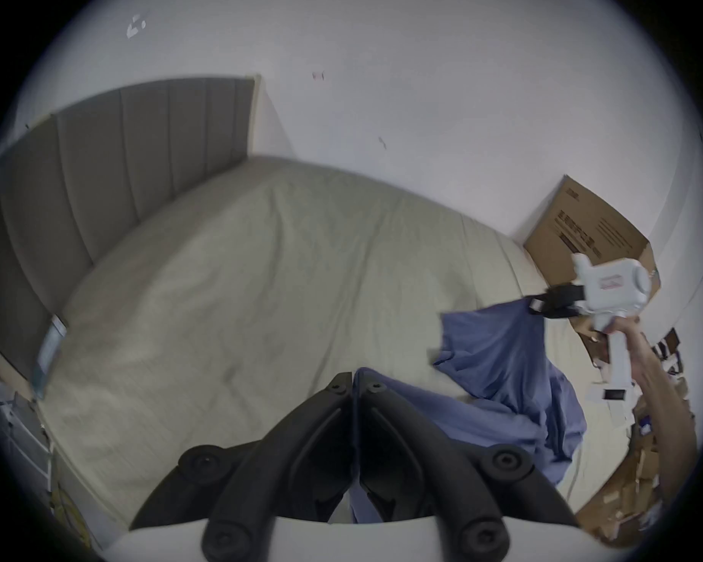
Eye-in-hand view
Input: Depth estimate for the spot at pixel (220, 429), please.
A. 151 cm
B. 18 cm
C. 37 cm
D. 75 cm
Output: B.
Input: distance camera the spot at pixel (421, 332)
A. 22 cm
B. 36 cm
C. 60 cm
D. 100 cm
Output: B.
Input: Find the distance between the spot at pixel (372, 292) and the spot at pixel (389, 174).
A. 121 cm
B. 70 cm
Output: B.
Input: How far is the spot at pixel (377, 399) from me, looking through this camera?
A. 4 cm
B. 8 cm
C. 2 cm
Output: B.
Input: From the camera, how far is the spot at pixel (201, 319)?
A. 7 cm
B. 14 cm
C. 27 cm
D. 53 cm
Output: C.
